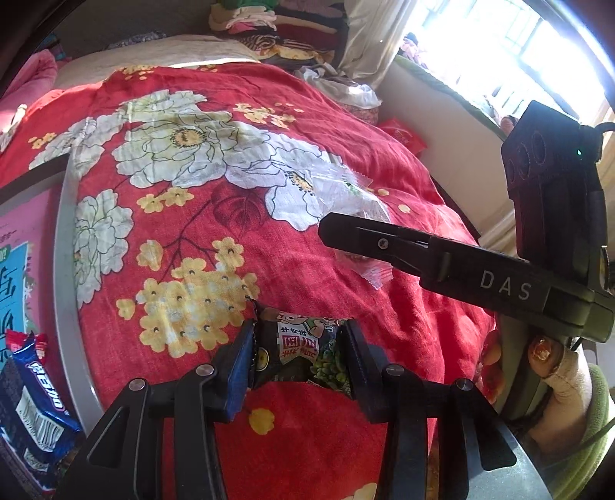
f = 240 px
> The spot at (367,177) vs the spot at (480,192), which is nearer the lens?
The spot at (367,177).
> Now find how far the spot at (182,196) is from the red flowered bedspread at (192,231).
Around 4 centimetres.
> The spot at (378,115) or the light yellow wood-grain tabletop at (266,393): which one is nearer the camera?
I don't see a light yellow wood-grain tabletop.
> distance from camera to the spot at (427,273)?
Around 8 centimetres.
